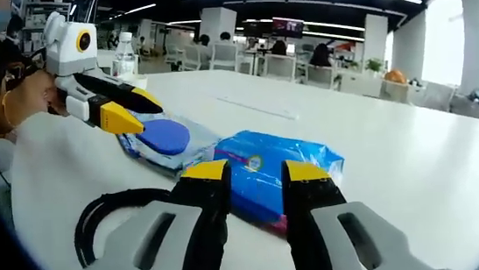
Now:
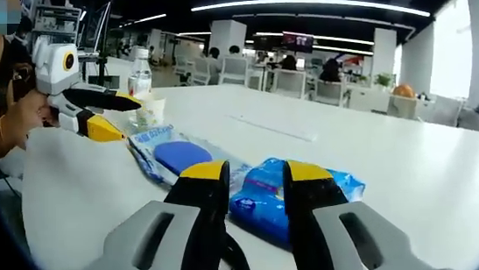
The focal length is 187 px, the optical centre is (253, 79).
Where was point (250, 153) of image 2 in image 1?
[232, 130]
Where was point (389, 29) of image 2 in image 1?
[380, 15]
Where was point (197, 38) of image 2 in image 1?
[187, 26]
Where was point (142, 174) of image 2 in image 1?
[122, 150]
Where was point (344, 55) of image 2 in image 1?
[335, 41]
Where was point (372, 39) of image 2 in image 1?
[363, 25]
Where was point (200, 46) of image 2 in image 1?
[191, 34]
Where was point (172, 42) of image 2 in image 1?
[162, 32]
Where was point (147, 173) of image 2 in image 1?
[126, 149]
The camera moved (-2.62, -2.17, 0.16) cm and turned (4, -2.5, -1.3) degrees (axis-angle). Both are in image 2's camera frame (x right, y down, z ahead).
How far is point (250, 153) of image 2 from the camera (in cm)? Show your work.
Same point in image 1: (232, 130)
Lens distortion: too large to triangulate
Depth: about 34.6 cm
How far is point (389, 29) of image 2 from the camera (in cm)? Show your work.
Same point in image 1: (380, 15)
Lens distortion: too large to triangulate
Depth: about 408.0 cm
